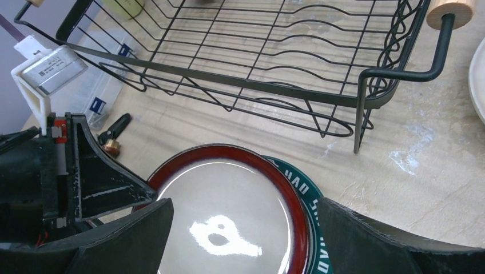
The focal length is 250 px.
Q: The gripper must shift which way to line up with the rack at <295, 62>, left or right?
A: right
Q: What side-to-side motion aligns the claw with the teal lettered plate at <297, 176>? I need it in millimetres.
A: 61 mm to the right
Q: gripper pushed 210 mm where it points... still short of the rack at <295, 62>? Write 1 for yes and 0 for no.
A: 1
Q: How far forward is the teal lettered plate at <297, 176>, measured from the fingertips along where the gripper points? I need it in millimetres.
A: 98 mm
